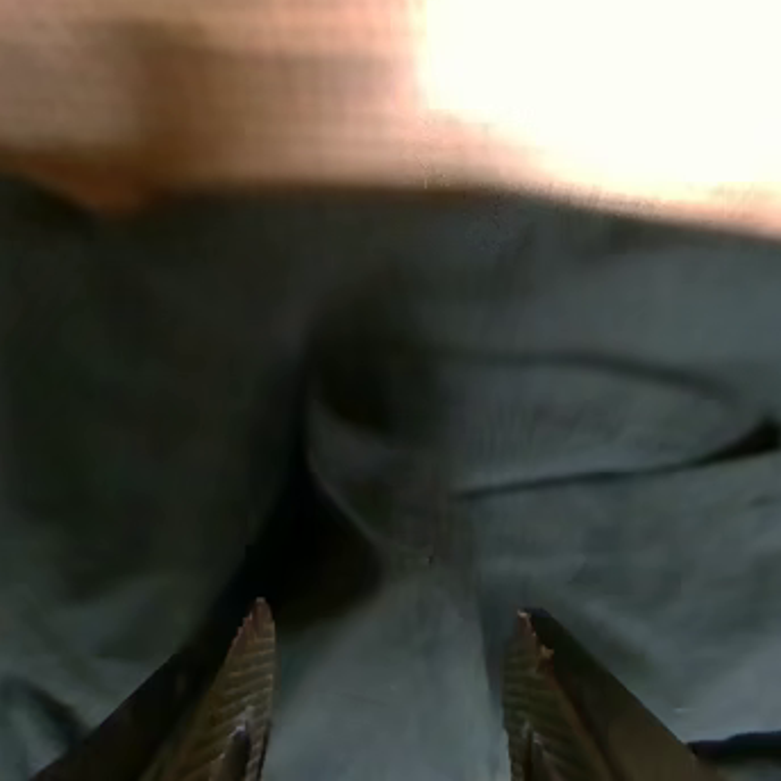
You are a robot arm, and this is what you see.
[INFO] camera range to the black garment at x=741, y=448: 20.0 centimeters
[INFO] fingertip-to-black garment at x=741, y=448 lateral offset: right: 9.5 centimeters
